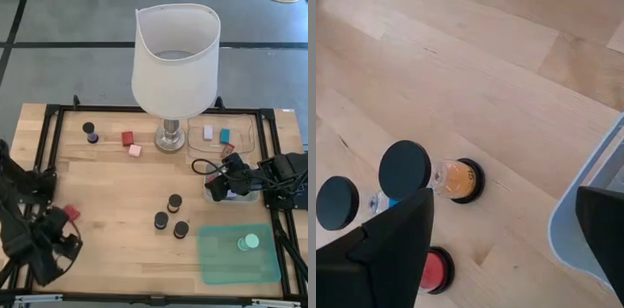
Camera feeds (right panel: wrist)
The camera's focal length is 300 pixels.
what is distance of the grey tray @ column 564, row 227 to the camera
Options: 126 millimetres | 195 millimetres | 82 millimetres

195 millimetres

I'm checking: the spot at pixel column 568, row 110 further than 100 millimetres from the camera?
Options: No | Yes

Yes

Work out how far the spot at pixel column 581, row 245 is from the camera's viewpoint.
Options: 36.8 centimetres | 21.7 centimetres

21.7 centimetres

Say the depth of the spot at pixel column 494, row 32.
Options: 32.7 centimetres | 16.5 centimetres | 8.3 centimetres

32.7 centimetres

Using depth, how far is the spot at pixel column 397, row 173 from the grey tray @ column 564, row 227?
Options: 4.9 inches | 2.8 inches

4.9 inches

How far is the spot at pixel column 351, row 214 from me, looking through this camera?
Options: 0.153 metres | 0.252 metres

0.252 metres

